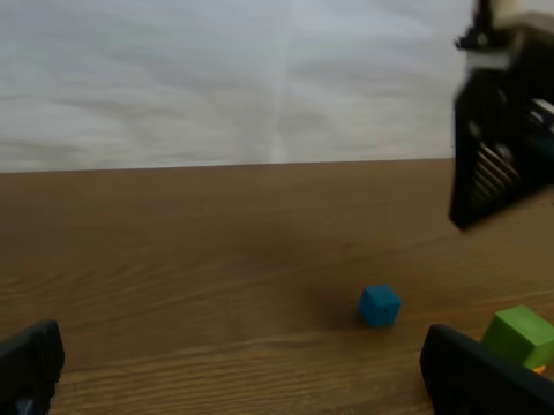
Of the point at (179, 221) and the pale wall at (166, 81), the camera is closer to the point at (179, 221).
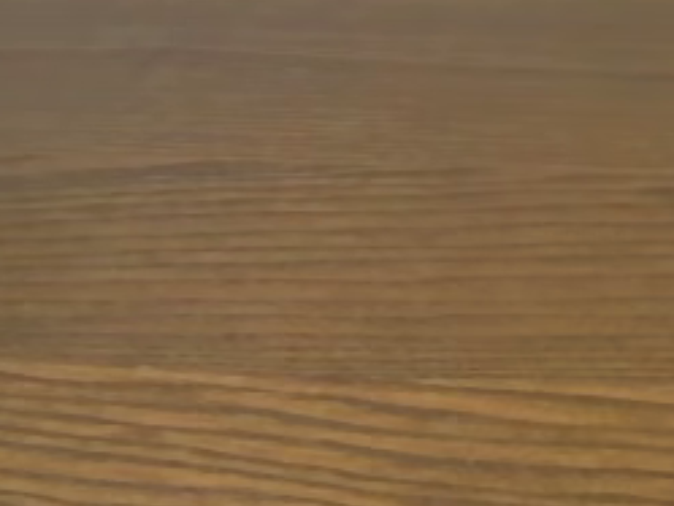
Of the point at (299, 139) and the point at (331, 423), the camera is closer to the point at (331, 423).
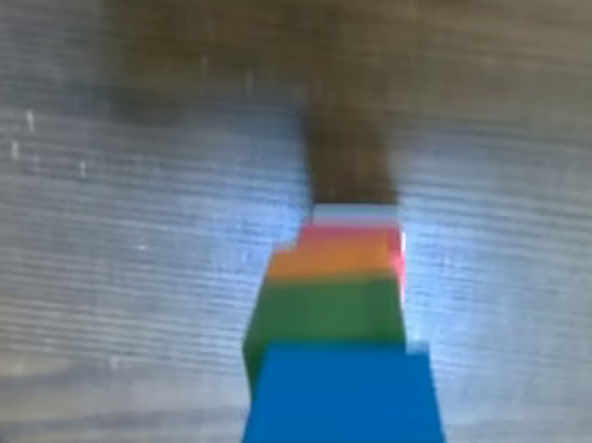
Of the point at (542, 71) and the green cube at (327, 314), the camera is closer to the green cube at (327, 314).
